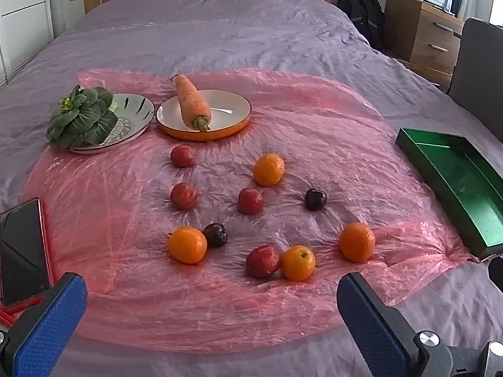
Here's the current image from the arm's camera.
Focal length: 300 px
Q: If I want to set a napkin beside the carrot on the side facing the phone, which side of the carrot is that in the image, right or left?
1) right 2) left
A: 2
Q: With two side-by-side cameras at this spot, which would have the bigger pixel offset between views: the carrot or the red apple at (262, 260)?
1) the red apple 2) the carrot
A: 1
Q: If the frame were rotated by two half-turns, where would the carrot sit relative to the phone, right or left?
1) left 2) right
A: 2
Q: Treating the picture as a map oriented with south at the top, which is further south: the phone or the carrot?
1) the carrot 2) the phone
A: 1
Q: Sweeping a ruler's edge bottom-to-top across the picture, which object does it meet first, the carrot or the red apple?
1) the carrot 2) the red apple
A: 2
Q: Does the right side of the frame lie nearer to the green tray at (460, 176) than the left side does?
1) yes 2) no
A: 1
